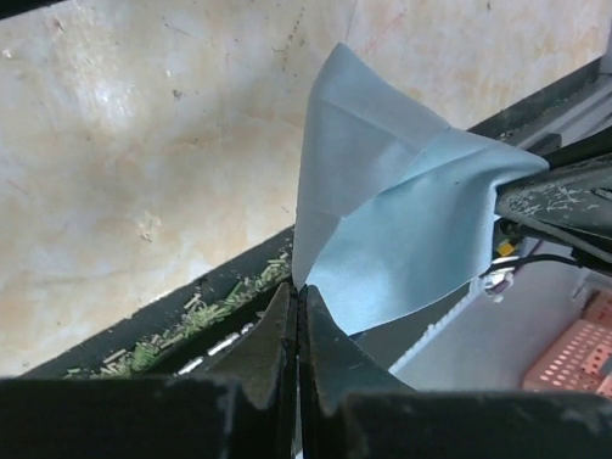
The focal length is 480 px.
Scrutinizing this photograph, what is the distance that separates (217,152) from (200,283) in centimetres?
7.2

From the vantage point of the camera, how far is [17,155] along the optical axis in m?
0.162

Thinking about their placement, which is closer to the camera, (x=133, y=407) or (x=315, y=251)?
(x=133, y=407)

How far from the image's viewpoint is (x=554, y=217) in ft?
0.605

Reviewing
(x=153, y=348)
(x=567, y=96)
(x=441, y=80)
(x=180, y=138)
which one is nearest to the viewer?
(x=180, y=138)

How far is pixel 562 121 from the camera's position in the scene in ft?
1.629

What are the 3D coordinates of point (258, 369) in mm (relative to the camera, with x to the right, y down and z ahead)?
(-8, 24, 82)

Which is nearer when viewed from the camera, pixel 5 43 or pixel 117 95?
pixel 5 43

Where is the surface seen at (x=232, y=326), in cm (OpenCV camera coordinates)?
(-4.0, 5.4, 26.1)

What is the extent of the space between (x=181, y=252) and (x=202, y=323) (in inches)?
2.16

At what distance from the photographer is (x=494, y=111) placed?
397 millimetres

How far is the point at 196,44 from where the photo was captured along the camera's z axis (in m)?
0.198

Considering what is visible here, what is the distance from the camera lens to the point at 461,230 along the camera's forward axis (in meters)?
0.177

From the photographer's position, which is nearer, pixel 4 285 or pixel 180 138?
pixel 4 285

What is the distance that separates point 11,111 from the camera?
0.515ft

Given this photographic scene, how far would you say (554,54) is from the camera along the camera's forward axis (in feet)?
1.471

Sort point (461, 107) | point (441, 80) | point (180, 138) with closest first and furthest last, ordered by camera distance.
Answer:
point (180, 138) < point (441, 80) < point (461, 107)

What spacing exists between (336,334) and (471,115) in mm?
317

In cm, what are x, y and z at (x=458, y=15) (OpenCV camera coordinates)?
(10.3, -14.5, 32.4)

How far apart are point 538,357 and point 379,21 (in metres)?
0.573

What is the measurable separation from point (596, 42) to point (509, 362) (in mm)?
378

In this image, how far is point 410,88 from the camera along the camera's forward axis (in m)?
0.308

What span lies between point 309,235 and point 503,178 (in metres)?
0.082
